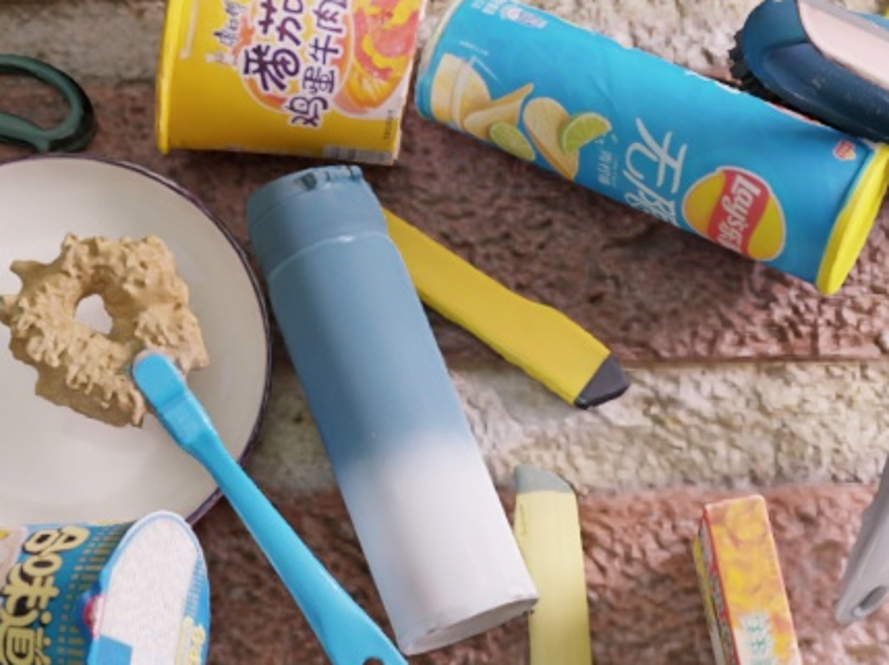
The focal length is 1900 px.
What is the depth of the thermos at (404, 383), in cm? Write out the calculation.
Edge pixels: (293, 174), (475, 635)
Real size parallel to the image plane: about 21.8 cm
Apparent size = sqrt((475 - 293)^2 + (635 - 174)^2) = 496 px
Depth = focal length * real size / apparent size = 1900 * 21.8 / 496 = 83.5 cm
